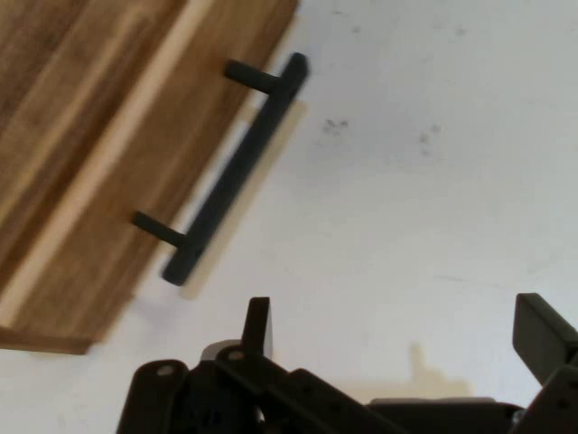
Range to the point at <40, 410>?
Around 42.1 cm.
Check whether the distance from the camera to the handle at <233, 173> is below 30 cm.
No
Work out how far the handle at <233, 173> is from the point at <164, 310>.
About 13.1 cm apart.
